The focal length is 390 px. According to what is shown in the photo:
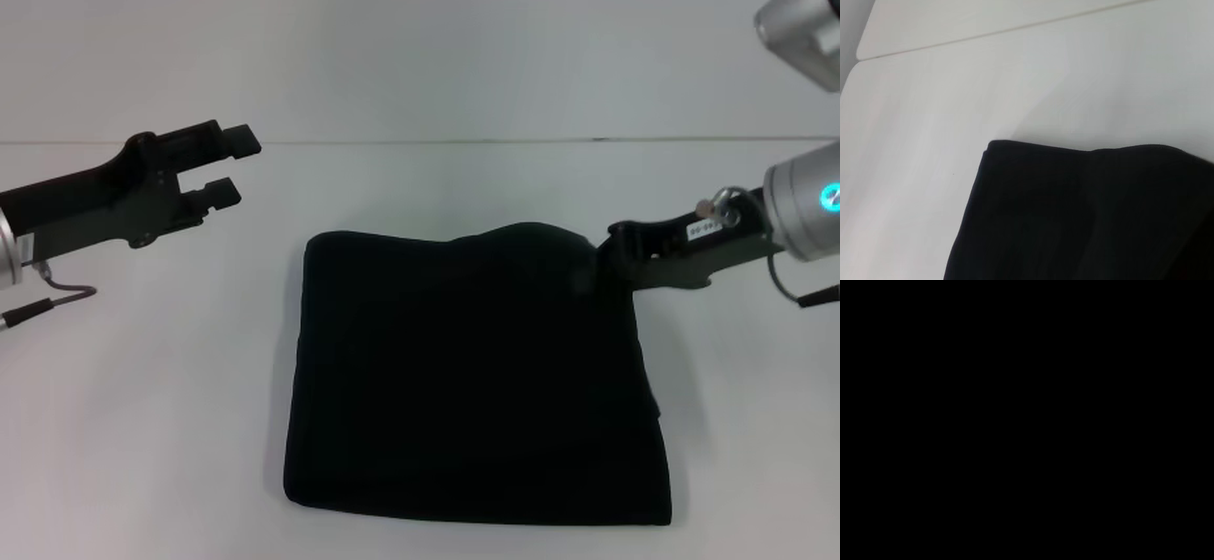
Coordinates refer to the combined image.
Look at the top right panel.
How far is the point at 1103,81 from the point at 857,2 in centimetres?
63.2

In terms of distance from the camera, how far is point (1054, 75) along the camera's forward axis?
0.399m

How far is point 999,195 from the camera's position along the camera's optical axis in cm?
37.2

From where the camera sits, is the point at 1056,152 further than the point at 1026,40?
No

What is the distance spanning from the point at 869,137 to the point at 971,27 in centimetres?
23.5

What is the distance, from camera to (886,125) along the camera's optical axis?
22.79 inches

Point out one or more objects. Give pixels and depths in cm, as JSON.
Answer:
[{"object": "black shirt", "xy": [1087, 222], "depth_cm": 31.0}]

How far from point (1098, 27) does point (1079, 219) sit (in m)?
0.191

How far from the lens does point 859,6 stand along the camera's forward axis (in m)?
0.787

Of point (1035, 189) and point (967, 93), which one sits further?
point (967, 93)

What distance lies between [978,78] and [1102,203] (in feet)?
0.799

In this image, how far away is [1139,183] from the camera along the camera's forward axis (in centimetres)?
29.2

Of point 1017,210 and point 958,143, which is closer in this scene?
point 1017,210

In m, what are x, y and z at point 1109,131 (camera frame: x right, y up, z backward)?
(0.071, 0.007, -0.335)

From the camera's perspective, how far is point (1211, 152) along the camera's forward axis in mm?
278

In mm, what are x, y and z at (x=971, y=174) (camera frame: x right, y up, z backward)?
(-60, -37, -422)

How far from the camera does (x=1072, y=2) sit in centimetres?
42.0

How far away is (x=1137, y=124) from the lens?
0.321 m
